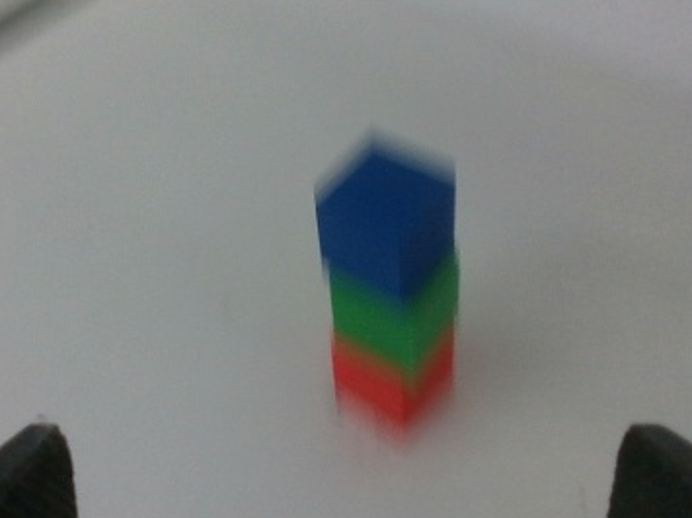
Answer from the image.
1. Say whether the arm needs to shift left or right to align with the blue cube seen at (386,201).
right
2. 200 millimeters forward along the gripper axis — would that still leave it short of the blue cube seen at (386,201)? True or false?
true
